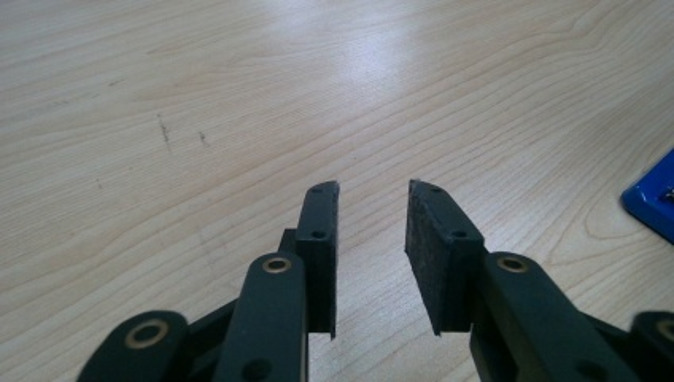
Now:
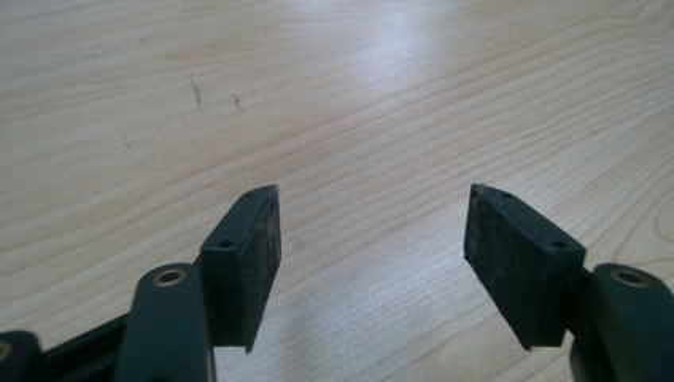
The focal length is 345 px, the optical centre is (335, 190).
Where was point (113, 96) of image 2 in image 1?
[85, 140]
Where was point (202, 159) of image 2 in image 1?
[171, 196]
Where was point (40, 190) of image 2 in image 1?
[17, 237]
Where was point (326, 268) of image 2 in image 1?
hidden
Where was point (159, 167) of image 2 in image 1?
[131, 206]
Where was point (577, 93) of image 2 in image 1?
[517, 106]
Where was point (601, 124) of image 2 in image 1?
[538, 135]
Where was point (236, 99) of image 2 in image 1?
[201, 135]
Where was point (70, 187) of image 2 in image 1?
[46, 231]
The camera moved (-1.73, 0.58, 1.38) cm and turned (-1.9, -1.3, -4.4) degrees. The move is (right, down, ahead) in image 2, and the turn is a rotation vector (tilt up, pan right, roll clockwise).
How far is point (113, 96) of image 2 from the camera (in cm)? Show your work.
In image 1: (85, 140)
Lens distortion: small
Without the rotation = (85, 140) rotated by (1.9, 1.3, 4.4) degrees = (100, 111)
Disparity in y = 111 - 96 = 15 px
Pixels from centre = 111 - 190 = -79 px
Depth = (focal length · move down - pixels from centre · move ahead) / disparity = (345 · 0.58 - (-79) · 1.38) / 15 = (200.1 - (-109.02)) / 15 = 309.12 / 15 = 20.6 cm
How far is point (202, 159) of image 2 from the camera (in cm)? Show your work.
In image 1: (171, 196)
Lens distortion: small
Without the rotation = (171, 196) rotated by (1.9, 1.3, 4.4) degrees = (181, 172)
Disparity in x = 181 - 202 = -21 px
Pixels from centre = 181 - 335 = -154 px
Depth = (focal length · move right - pixels from centre · move ahead) / disparity = (345 · (-1.73) - (-154) · 1.38) / (-21) = (-596.85 - (-212.52)) / (-21) = -384.33 / (-21) = 18.3 cm
